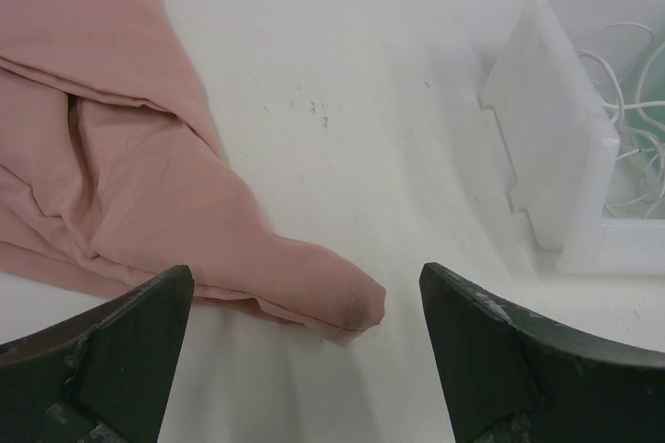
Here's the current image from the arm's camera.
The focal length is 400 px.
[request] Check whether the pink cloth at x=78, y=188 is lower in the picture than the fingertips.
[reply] No.
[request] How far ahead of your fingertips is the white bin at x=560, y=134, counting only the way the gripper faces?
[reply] Approximately 8.2 centimeters.
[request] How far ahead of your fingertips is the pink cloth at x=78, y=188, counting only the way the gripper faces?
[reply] Approximately 6.6 centimeters.
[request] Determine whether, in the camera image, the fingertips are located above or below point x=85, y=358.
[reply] In the camera image, the fingertips are above point x=85, y=358.
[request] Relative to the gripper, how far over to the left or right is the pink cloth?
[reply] Best guess: 12.0 centimeters to the left.
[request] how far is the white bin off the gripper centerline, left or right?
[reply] It's 13.0 centimeters to the right.
